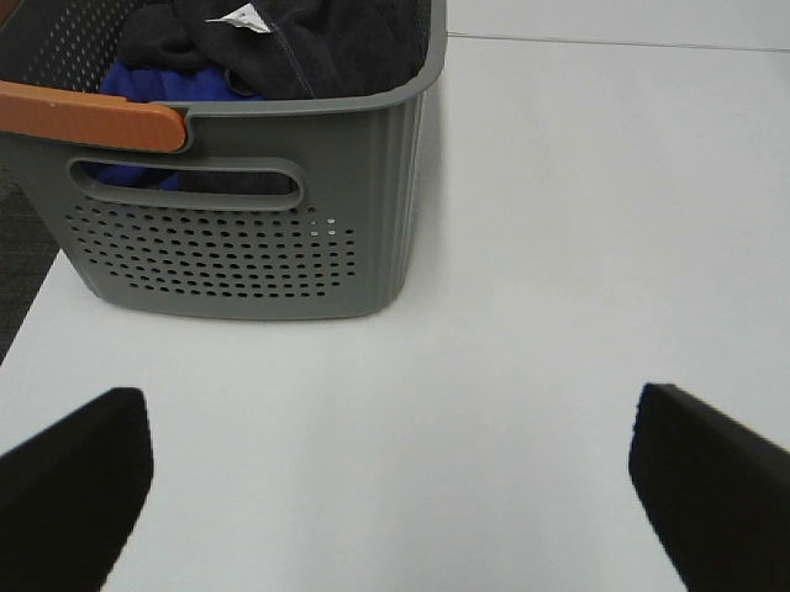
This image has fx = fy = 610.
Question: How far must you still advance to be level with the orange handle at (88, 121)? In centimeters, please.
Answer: Roughly 18.6 centimeters

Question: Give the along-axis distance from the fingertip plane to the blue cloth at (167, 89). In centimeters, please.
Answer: Roughly 35.5 centimeters

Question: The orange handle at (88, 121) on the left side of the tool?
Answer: Yes

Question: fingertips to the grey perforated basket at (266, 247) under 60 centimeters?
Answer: Yes

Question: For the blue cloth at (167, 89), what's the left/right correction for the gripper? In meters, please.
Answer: Left: 0.155 meters

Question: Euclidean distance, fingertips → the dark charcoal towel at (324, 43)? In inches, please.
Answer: Roughly 16.2 inches

